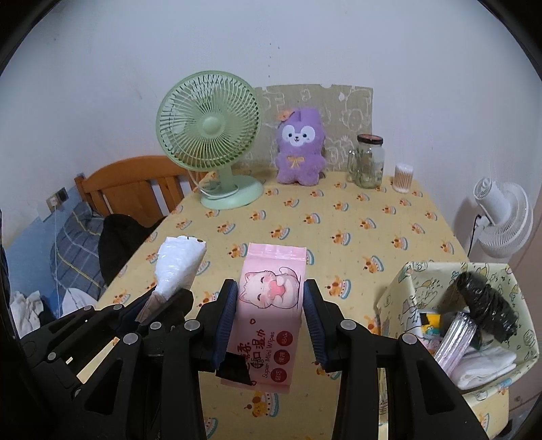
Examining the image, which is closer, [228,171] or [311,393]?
[311,393]

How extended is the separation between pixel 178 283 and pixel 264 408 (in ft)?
0.53

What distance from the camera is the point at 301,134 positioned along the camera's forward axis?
19.73 inches

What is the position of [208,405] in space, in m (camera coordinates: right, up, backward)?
(-0.068, -0.191, -0.166)

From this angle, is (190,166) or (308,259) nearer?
(308,259)

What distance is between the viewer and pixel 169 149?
1.177ft

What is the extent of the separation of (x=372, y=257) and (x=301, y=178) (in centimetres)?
30.3

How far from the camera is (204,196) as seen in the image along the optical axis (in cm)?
53.6

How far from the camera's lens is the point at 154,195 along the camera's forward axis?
0.81 m

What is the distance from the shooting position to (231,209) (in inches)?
19.48

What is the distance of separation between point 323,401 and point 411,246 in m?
0.30

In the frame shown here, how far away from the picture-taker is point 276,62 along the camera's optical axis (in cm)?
44.7

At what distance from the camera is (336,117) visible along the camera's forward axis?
52.0 cm

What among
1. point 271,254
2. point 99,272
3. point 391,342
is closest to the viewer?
point 391,342

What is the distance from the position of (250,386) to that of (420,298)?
21.3cm

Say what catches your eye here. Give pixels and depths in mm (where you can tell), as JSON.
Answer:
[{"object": "white floor fan", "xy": [501, 217]}, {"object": "green fan", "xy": [210, 135], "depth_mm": 351}, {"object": "white packet", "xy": [180, 267], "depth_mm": 140}, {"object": "glass jar", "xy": [369, 162]}, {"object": "purple plush toy", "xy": [300, 149], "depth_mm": 508}, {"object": "patterned storage box", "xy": [407, 281], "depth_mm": 162}]

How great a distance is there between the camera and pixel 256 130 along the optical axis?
403mm

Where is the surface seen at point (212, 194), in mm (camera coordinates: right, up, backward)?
(-146, 100, -515)
